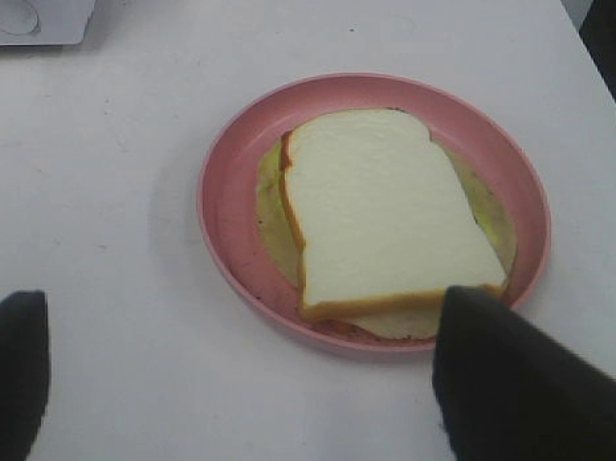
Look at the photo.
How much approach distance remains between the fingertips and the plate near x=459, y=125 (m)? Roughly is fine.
about 0.33 m

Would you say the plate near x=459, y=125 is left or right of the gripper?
right

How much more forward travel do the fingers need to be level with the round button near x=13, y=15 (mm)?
about 409 mm

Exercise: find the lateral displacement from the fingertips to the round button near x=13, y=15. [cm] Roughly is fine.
left 16 cm

